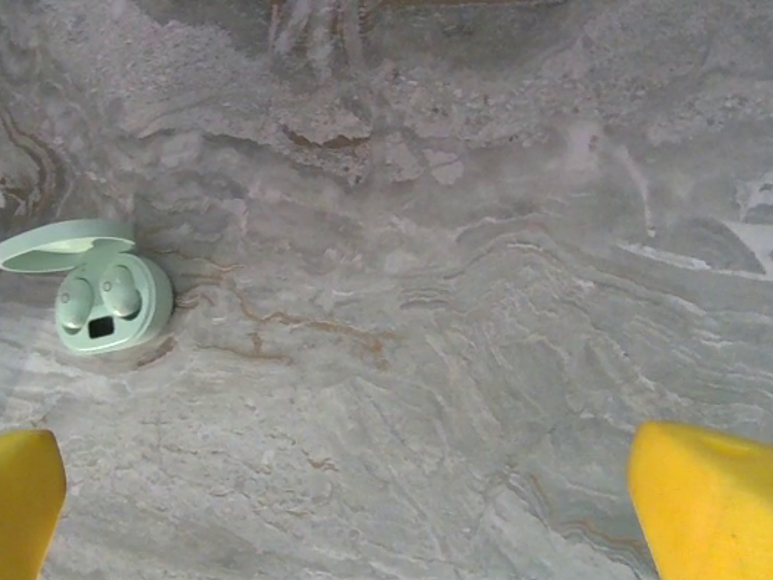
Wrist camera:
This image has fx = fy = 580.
From which side should air be blown at the lid at (49, 249) to move it toward the photo's middle, right or left?

left

A person stands in front of the camera, facing it. Which of their hands, left or right, is nearer to the pale green charging case at (78, 242)?

right

